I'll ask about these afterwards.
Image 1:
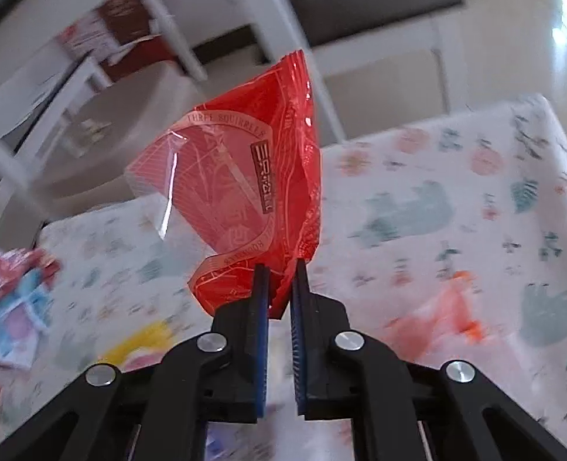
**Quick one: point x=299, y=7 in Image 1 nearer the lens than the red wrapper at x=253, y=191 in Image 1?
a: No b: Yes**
a

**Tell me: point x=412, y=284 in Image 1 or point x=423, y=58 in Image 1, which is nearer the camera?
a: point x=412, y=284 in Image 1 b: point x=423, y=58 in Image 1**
a

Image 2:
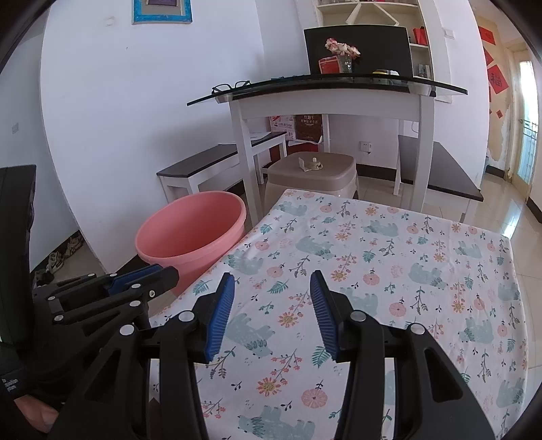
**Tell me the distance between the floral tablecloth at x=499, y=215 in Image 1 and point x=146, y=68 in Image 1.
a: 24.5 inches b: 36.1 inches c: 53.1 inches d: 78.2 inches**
a

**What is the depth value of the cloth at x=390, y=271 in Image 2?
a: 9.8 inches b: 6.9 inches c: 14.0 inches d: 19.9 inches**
a

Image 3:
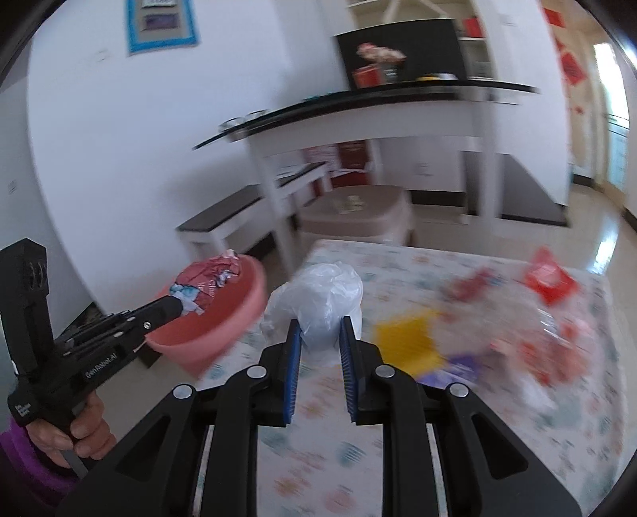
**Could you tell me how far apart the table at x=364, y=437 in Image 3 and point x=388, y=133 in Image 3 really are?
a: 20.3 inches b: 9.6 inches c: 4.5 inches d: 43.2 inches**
a

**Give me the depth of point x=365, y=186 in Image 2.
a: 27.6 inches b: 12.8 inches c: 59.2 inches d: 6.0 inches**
c

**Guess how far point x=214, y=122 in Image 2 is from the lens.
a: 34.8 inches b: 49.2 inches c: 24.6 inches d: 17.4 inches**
b

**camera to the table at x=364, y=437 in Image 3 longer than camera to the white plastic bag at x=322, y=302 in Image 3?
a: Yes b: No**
a

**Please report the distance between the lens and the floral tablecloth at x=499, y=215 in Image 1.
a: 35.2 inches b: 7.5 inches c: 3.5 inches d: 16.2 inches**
b

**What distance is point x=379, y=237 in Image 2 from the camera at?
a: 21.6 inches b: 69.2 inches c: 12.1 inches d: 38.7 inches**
c

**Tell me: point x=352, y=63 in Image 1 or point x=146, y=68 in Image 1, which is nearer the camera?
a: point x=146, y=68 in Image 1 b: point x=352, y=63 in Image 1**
b

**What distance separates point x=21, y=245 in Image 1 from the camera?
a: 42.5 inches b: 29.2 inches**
a

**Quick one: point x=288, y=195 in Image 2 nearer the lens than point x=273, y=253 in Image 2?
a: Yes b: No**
b

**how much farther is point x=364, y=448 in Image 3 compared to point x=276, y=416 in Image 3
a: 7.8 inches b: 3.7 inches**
b

